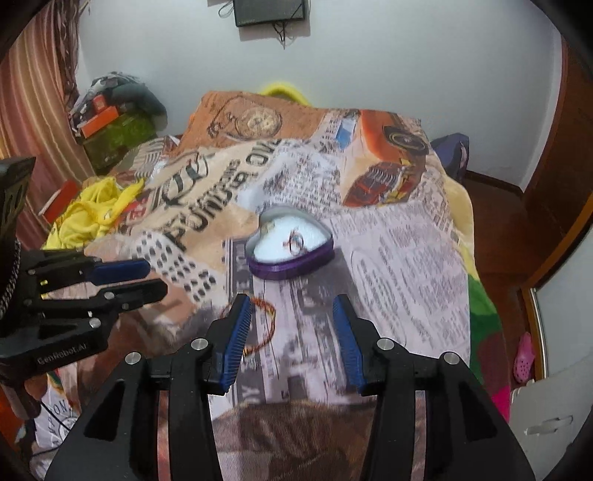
Measure the width of the purple heart-shaped box from the image. Report lengths in centimetres. Return JSON.
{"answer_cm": 9.7}
Which is the more faraway one, the purple heart-shaped box or the printed bedspread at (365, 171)? Return JSON.
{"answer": "printed bedspread"}
